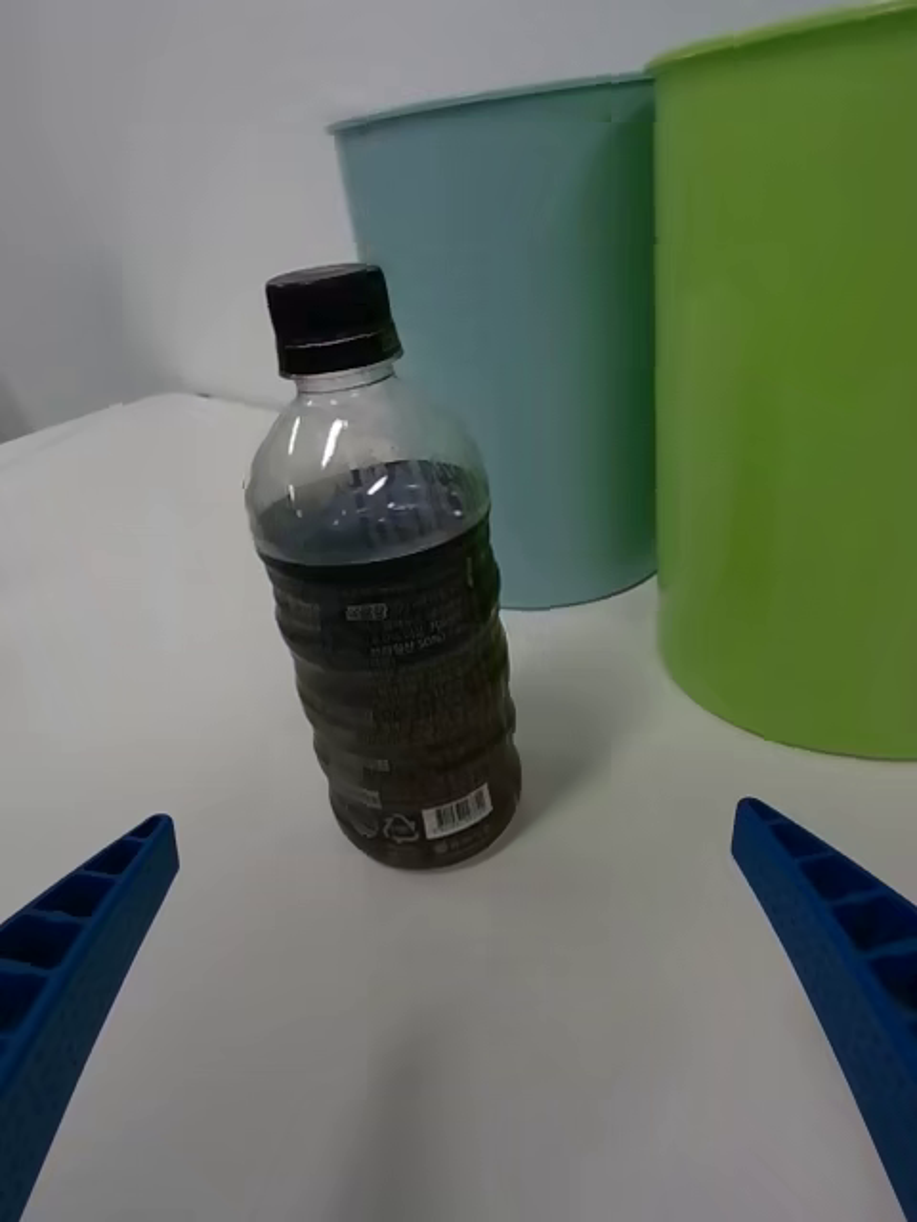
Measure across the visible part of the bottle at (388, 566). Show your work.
Physical size: about 6.2 cm
Endpoints: (270, 580), (493, 554)
Apparent size = sqrt((493 - 270)^2 + (580 - 554)^2) = 225 px
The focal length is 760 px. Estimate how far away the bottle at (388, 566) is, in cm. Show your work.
Depth = focal length * physical size / apparent size = 760 * 6.2 / 225 = 20.9 cm
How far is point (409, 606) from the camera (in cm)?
19.6
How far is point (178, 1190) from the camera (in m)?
0.180
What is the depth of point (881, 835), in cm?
24.3
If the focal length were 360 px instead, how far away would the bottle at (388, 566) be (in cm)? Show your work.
Depth = focal length * physical size / apparent size = 360 * 6.2 / 225 = 9.9 cm
